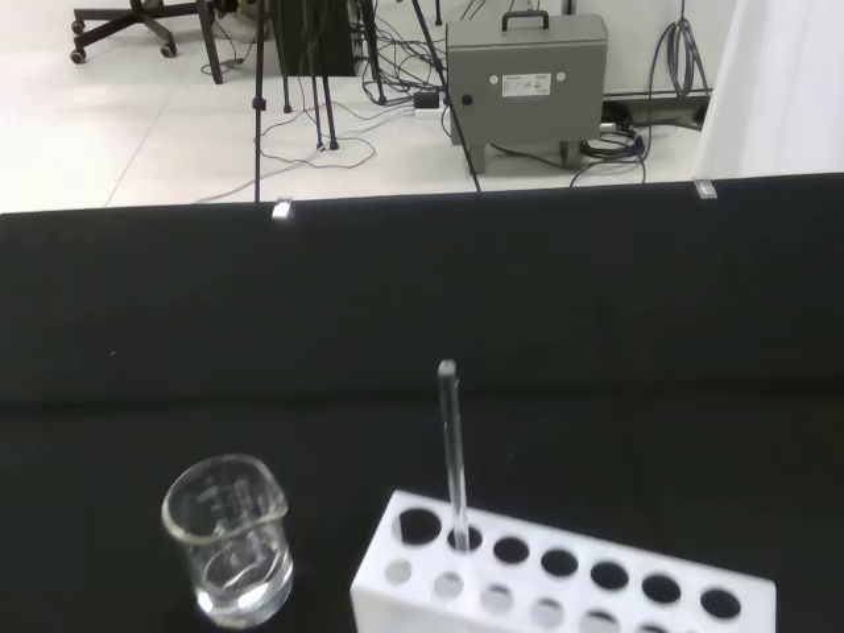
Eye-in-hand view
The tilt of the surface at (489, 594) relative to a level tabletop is 4 degrees.
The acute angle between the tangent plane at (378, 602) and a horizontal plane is 89 degrees.
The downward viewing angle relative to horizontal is 39 degrees.
